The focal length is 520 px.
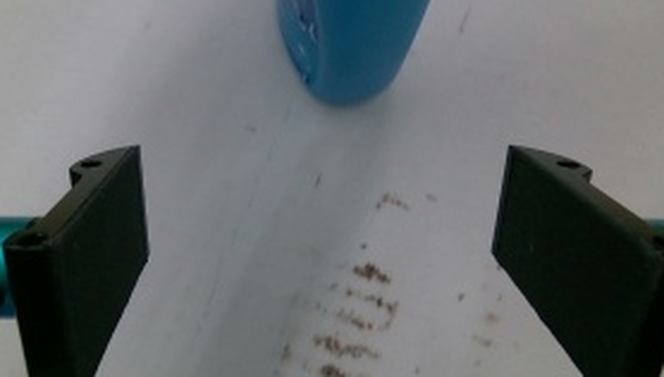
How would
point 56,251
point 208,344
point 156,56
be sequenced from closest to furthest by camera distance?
point 56,251 → point 208,344 → point 156,56

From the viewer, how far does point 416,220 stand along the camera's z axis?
0.239m

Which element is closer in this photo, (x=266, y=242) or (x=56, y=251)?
(x=56, y=251)

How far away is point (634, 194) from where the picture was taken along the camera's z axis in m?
0.248

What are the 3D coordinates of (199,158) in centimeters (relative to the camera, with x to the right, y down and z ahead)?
(-6.2, -1.4, 23.7)

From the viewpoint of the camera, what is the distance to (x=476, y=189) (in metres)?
0.243

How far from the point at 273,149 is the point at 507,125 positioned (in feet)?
0.359

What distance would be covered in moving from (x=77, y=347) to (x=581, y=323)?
0.079 metres

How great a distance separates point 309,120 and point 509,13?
0.112 metres

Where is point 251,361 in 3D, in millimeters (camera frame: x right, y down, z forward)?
(-35, 75, 224)

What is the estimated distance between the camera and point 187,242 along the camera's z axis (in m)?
0.230

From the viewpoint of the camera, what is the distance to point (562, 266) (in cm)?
9.4

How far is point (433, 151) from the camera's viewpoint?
0.245 m

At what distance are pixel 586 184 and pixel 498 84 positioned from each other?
0.170 m

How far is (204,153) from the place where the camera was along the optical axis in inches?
9.35

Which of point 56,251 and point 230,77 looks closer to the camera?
point 56,251

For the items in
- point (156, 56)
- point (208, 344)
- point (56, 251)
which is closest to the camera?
point (56, 251)

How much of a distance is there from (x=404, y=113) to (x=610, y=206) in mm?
165

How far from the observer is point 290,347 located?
0.226 metres

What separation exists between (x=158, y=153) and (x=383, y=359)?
136 mm

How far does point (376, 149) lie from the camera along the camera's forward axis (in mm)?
243

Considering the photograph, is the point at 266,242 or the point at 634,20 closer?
the point at 266,242

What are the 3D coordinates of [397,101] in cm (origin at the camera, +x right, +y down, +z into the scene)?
(3.0, -4.1, 24.8)
